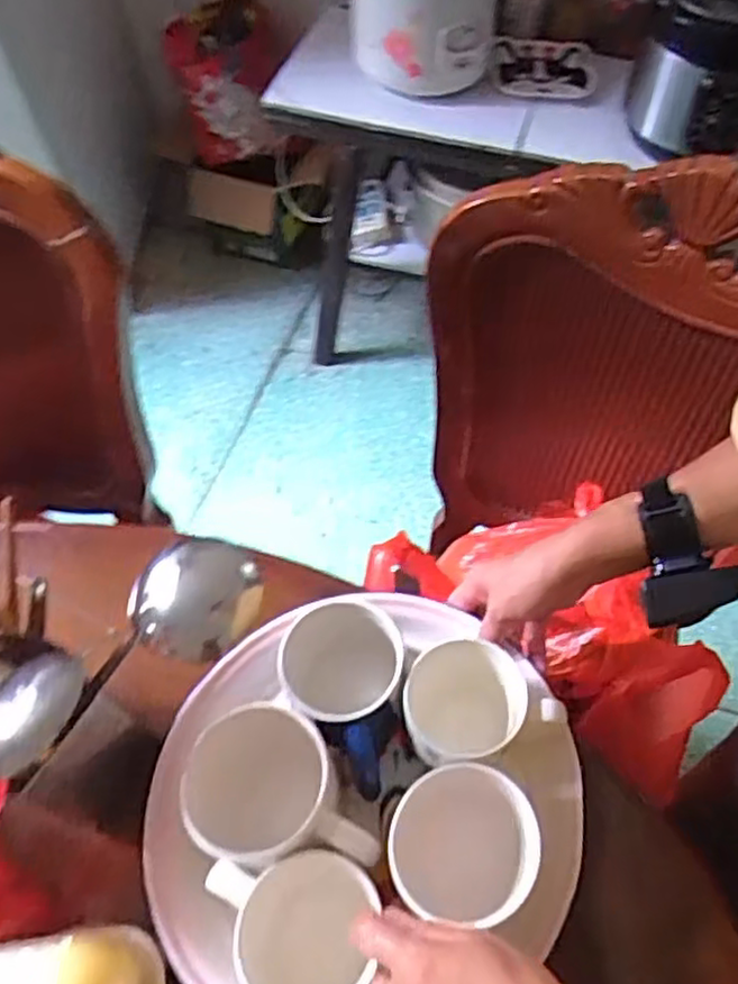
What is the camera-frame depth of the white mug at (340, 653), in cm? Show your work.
Edge pixels: (277, 661), (404, 661)
Actual size across the line of sight: about 9.0 cm
Size in the image = 404 - 277 = 127 px
Focal length: about 760 px
Distance from the camera = focal length * actual size / size in the image = 760 * 9.0 / 127 = 53.9 cm
